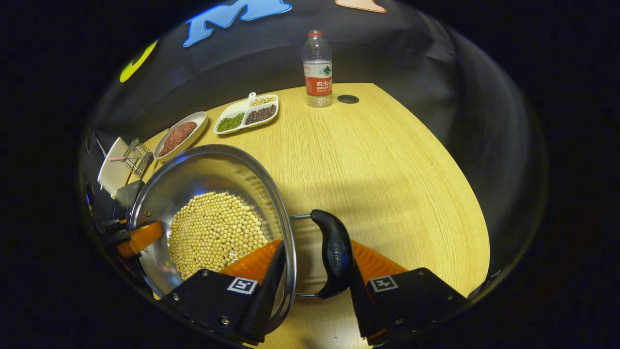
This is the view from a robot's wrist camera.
farther object (the point at (x=239, y=272) | the point at (x=205, y=217))	the point at (x=205, y=217)
measured depth of the point at (x=374, y=169)	20.8cm
further back: the point at (x=322, y=162) or the point at (x=324, y=294)	the point at (x=322, y=162)
depth of the point at (x=373, y=179)	19.9cm
